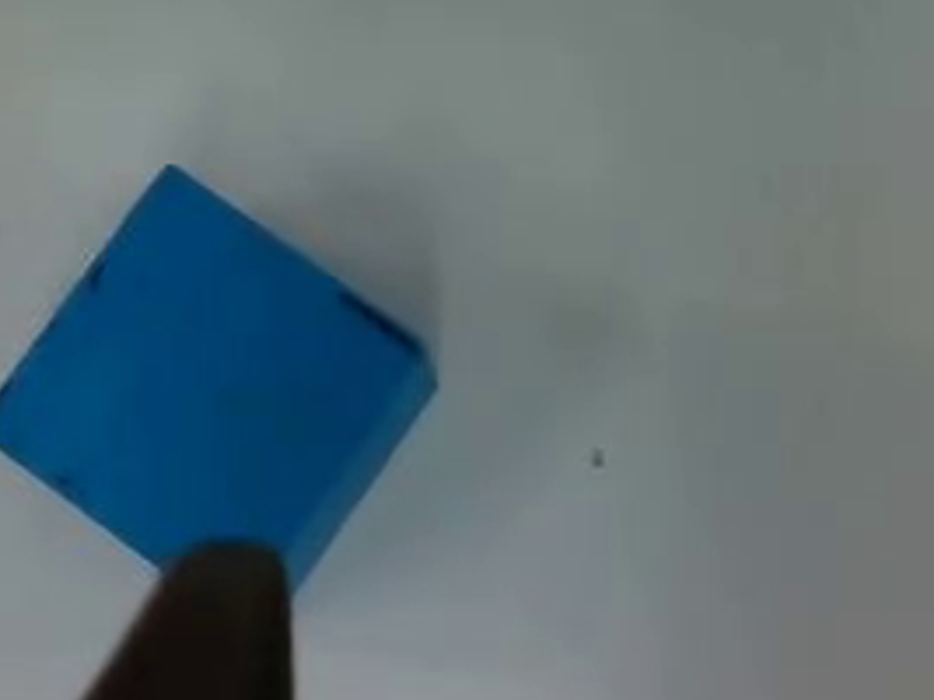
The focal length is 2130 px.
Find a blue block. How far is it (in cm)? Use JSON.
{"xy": [215, 393], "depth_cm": 32.4}
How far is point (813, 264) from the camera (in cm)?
36.5
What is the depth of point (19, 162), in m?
0.38
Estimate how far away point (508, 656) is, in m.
0.35
